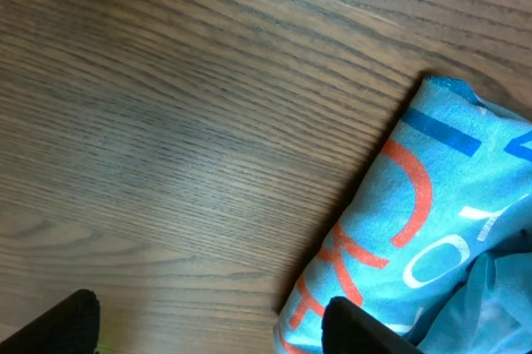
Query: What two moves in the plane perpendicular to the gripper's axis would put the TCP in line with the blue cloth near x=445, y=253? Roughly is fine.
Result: 12 centimetres right; 4 centimetres down.
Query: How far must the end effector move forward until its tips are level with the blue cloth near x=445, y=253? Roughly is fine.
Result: 8 centimetres.
